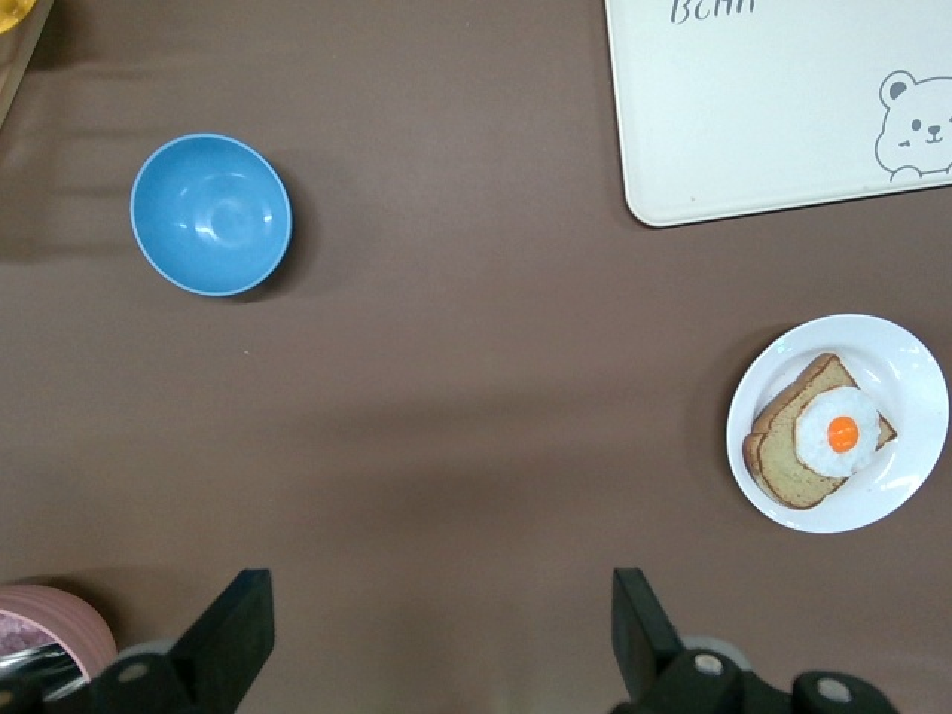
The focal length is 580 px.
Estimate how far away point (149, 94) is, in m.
0.519
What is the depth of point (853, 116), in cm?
54.0
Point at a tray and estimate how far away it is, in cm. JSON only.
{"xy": [759, 104], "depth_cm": 53.6}
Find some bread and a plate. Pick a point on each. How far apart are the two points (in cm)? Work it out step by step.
Bread: at (775, 467), depth ≈ 55.8 cm
Plate: at (890, 365), depth ≈ 56.3 cm
Difference in the image plane ≈ 15.4 cm
Depth difference = 56.3 − 55.8 = 0.5 cm
Total distance = √(difference in the image plane² + depth difference²) = √(15.4² + 0.5²) = 15.4 cm
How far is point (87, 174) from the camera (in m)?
0.529
